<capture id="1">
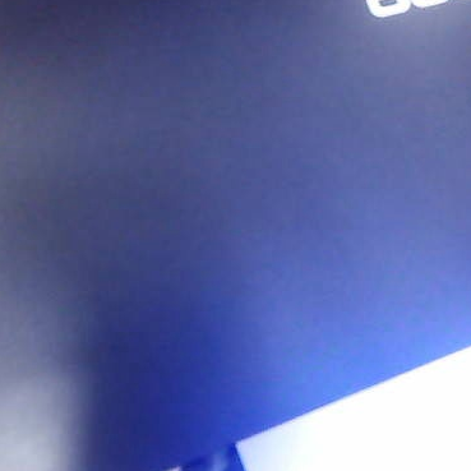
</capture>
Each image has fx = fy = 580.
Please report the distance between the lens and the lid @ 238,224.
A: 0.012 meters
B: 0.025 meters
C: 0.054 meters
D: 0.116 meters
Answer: D: 0.116 meters
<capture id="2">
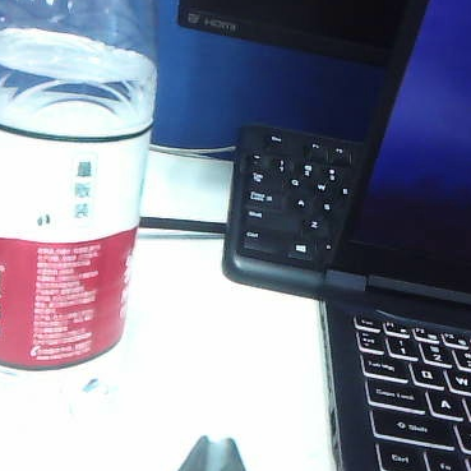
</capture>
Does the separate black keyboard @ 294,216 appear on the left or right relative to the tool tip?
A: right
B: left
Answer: A: right
